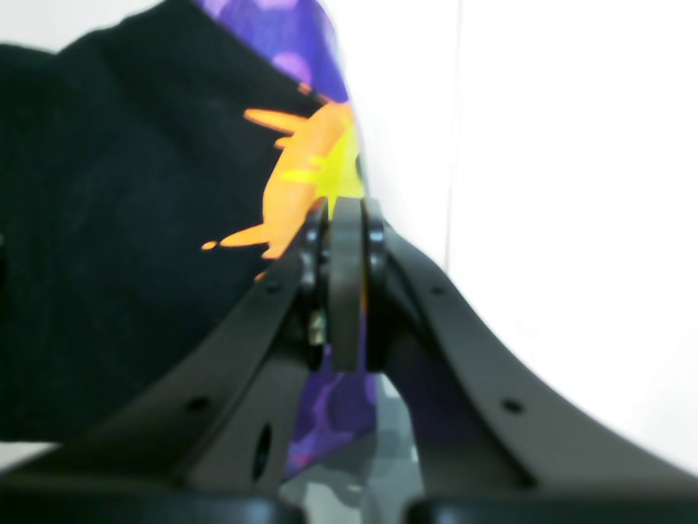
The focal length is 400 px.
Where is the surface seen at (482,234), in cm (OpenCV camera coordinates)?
(5.8, -1.2, 17.4)

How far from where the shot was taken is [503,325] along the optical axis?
6.85 inches

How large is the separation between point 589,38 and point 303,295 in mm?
170

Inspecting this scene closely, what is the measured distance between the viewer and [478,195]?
0.17 m

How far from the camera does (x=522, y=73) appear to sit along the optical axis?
6.71 inches

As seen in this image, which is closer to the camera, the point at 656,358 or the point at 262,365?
the point at 262,365

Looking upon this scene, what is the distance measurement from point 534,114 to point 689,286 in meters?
0.10

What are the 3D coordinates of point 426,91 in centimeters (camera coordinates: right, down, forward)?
(3.5, -7.6, 17.7)

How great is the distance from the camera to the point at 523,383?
6.1 centimetres

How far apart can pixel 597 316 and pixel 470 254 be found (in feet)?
0.19

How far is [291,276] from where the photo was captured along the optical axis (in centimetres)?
8.8

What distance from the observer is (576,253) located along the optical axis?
16.8cm

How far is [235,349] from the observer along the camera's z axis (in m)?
0.07

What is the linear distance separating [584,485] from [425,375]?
0.03m

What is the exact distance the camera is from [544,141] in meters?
0.17

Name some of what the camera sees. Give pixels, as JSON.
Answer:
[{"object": "T-shirt", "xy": [91, 240]}]

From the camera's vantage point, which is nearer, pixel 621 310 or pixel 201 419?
pixel 201 419
